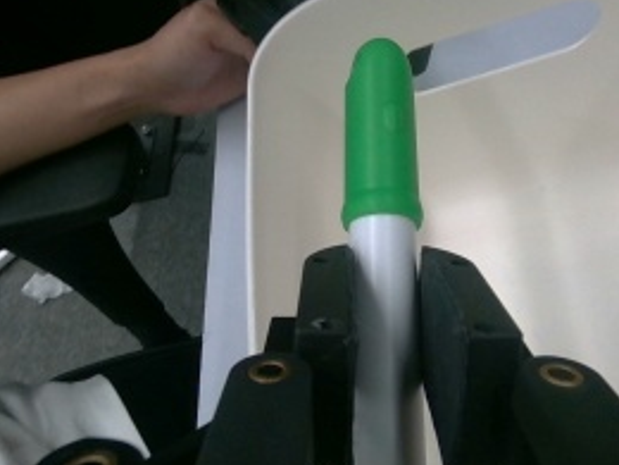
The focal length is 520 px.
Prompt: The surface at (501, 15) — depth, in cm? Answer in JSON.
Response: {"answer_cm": 20.0}

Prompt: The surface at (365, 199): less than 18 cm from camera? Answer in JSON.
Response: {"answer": true}

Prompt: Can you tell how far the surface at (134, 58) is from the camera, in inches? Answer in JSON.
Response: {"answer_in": 13.6}

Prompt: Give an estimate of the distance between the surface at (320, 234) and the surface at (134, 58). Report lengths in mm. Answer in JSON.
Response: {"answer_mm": 215}

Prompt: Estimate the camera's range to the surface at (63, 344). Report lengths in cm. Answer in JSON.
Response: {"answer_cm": 122.2}

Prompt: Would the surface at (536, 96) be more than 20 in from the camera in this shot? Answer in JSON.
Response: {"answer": false}

